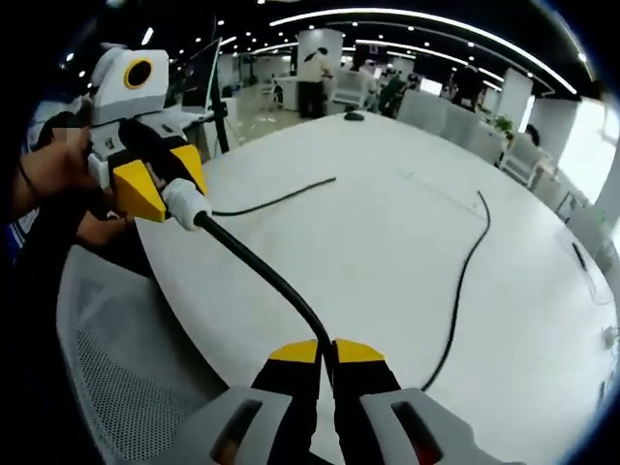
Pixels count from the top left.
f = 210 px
Q: Which is closer: the surface at (277, 127), the surface at (274, 110)?
A: It's the surface at (277, 127).
Q: Which is closer: the surface at (230, 205), the surface at (146, 290)?
A: It's the surface at (146, 290).
Q: Which is closer: the surface at (414, 294), the surface at (441, 127)?
A: It's the surface at (414, 294).
Q: Depth estimate for the surface at (331, 209), please.
A: Close to 38.5 centimeters.
Q: what's the real distance the surface at (230, 205) to the surface at (274, 110)
A: Roughly 418.3 centimeters.
Q: What's the length of the vector from the surface at (331, 209) to the surface at (146, 290)?
A: That's roughly 37.3 centimeters.
